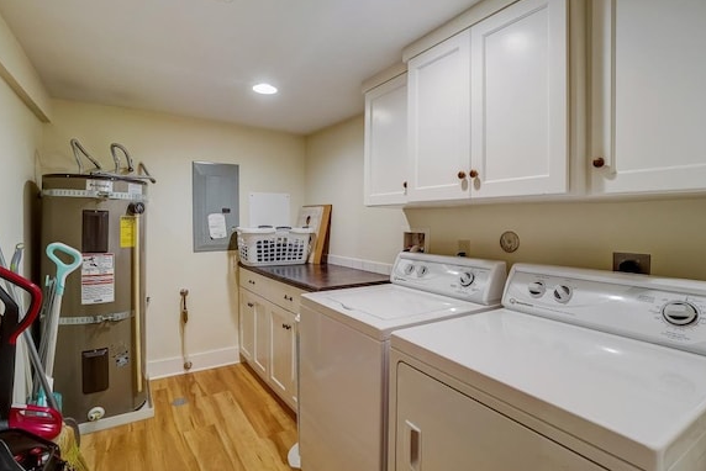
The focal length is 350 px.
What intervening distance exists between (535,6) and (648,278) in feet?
3.23

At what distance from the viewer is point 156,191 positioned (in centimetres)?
281

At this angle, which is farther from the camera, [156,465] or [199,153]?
[199,153]

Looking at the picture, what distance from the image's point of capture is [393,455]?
3.68 feet

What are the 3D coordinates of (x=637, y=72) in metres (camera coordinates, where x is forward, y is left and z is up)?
(1.01, -0.85, 0.49)

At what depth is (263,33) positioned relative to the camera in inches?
63.7

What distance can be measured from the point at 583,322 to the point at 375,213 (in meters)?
1.62

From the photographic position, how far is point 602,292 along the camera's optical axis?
1.14 metres

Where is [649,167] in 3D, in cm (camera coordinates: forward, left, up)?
(98, -87, 20)

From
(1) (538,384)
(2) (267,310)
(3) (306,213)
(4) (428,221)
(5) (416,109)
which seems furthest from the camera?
(3) (306,213)

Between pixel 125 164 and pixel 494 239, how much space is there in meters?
2.70

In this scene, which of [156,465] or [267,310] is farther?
[267,310]

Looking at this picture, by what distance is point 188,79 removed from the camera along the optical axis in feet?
7.01

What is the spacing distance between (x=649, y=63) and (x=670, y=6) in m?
0.15

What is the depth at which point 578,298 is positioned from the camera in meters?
1.19

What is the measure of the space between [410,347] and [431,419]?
7.9 inches

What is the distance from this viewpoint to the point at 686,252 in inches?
43.7

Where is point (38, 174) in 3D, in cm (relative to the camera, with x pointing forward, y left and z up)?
(233, 206, 40)

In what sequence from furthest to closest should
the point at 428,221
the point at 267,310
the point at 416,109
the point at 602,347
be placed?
the point at 267,310 > the point at 428,221 > the point at 416,109 > the point at 602,347

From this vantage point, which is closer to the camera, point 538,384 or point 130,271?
point 538,384

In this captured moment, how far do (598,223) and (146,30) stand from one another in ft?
6.95

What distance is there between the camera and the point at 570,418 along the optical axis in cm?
67

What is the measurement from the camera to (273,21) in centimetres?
152
